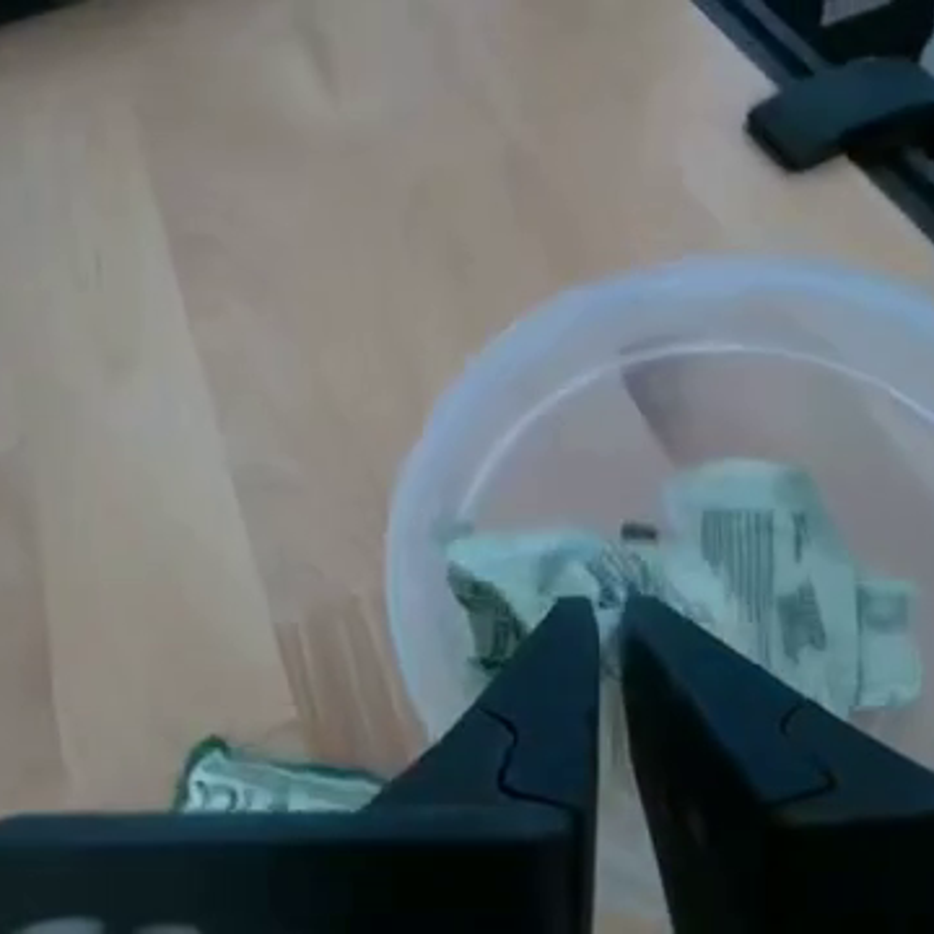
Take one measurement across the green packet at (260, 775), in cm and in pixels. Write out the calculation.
True size ≈ 3.5 cm
Endpoints: (182, 775), (369, 775)
Size in the image = 369 - 182 = 187 px
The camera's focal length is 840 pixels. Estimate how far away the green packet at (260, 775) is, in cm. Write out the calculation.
Depth = focal length * true size / size in the image = 840 * 3.5 / 187 = 15.7 cm
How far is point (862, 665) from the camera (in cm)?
14.9
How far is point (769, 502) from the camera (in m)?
0.164
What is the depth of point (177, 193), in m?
0.255
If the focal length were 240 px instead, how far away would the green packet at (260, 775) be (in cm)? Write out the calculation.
Depth = focal length * true size / size in the image = 240 * 3.5 / 187 = 4.5 cm
